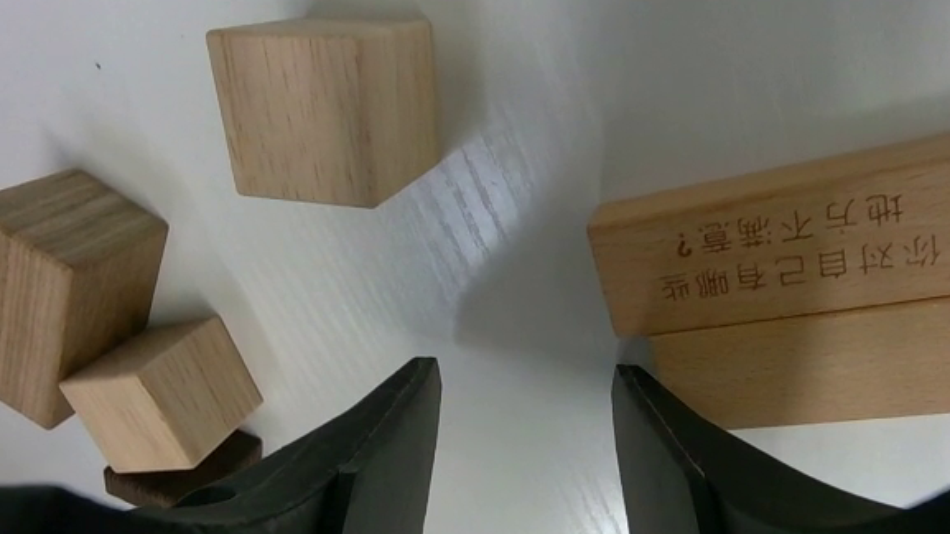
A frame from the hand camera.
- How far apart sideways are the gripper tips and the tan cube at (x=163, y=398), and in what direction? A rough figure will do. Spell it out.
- Left by nine centimetres
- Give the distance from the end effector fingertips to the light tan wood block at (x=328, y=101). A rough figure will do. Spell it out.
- Seven centimetres
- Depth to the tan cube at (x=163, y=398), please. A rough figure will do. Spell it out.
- Sixteen centimetres
